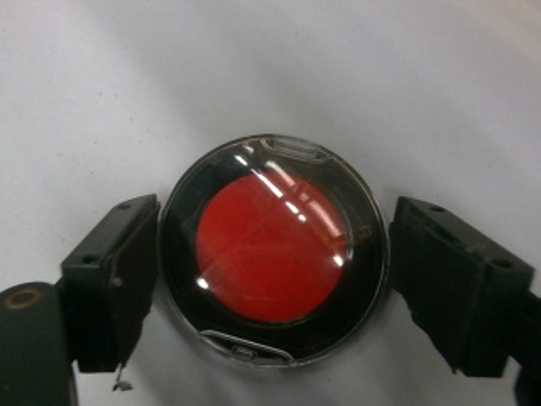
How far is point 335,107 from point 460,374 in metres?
0.08

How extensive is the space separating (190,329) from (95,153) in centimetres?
6.1

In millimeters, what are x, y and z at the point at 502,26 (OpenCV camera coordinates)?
(78, -59, 130)

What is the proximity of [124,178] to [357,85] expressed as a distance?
7.9 centimetres

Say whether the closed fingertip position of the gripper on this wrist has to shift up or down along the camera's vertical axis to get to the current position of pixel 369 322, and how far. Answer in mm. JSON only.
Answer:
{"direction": "down", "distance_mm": 27}

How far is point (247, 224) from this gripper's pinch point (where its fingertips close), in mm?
15

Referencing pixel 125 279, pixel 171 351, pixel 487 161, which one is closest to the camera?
pixel 125 279

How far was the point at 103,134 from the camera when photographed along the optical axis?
111mm

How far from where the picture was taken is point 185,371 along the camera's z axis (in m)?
0.10

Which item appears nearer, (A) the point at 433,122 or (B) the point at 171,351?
(B) the point at 171,351

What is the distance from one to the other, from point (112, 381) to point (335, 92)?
0.11 m

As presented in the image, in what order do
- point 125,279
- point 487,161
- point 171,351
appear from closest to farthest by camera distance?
point 125,279, point 171,351, point 487,161

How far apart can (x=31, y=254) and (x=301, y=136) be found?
8.8 centimetres

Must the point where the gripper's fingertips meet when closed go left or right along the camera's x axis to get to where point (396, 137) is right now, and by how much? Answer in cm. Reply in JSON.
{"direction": "right", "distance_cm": 4.0}

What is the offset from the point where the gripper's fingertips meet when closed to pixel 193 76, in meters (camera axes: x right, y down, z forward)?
(-0.024, -0.047, 0.005)

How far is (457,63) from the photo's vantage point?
0.12 m

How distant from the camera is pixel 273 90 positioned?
0.12m

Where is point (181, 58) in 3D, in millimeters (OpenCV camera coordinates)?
(-29, -48, 119)

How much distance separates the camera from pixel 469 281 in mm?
66

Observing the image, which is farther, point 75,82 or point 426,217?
point 75,82

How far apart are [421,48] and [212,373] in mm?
120

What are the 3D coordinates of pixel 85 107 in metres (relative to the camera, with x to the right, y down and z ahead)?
(-0.059, -0.031, 0.113)

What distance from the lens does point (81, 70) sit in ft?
0.38

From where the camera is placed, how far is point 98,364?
64 mm

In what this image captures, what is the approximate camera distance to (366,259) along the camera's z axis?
0.10 m

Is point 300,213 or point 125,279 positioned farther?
point 300,213

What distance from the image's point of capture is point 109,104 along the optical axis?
11.3 centimetres
